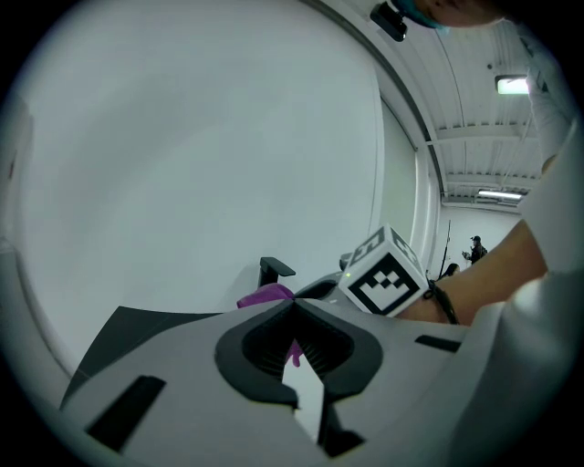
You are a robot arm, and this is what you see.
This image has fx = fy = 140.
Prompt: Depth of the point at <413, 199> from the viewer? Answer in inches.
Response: roughly 70.8 inches

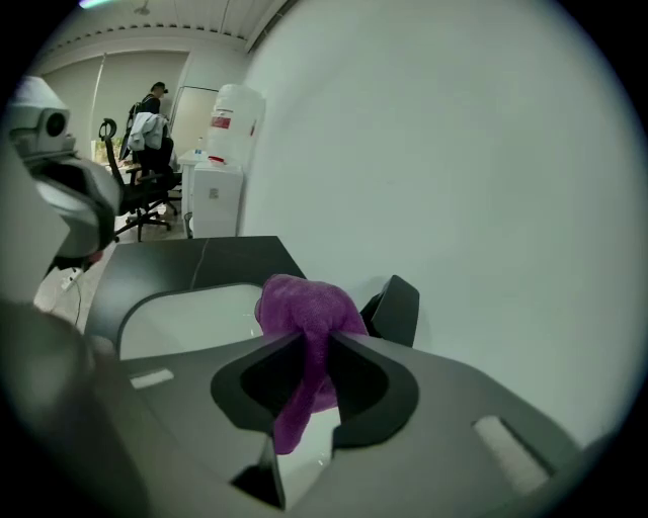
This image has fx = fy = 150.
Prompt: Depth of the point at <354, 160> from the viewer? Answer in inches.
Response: roughly 10.0 inches

